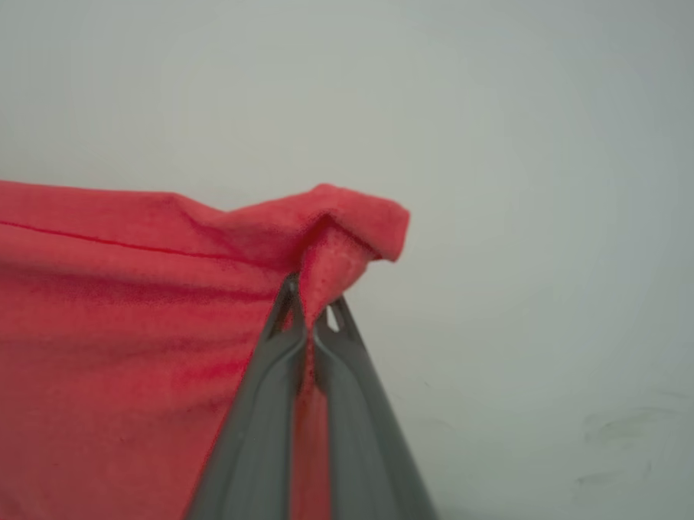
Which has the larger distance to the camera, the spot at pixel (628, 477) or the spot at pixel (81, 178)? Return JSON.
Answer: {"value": "spot at pixel (628, 477)"}
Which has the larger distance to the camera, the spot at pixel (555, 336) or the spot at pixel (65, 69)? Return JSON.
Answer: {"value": "spot at pixel (555, 336)"}
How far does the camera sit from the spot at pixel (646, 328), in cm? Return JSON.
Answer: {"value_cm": 37.6}
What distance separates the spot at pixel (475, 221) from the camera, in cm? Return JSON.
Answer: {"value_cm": 32.9}
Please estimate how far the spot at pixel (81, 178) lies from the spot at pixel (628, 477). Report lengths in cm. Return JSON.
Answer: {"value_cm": 66.8}
